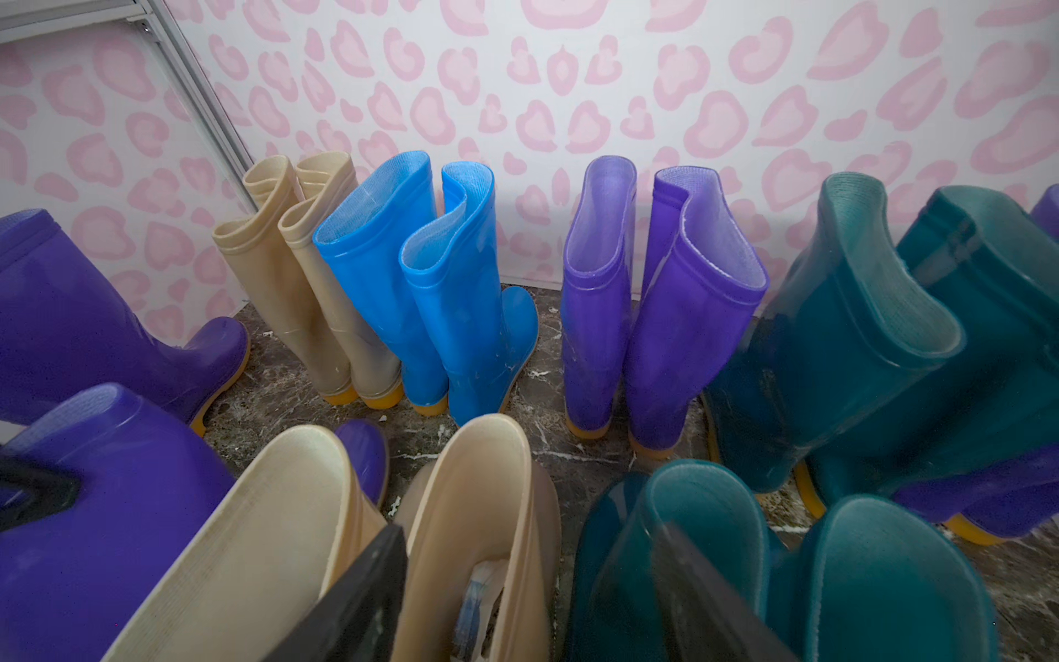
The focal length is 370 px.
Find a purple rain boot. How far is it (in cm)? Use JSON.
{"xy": [597, 256], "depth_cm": 25.7}
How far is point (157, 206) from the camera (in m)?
0.59
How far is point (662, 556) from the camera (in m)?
0.09
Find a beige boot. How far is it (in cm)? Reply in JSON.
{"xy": [325, 173], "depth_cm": 38.6}
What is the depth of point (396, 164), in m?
0.38
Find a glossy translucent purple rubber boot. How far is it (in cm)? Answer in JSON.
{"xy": [704, 272], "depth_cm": 24.9}
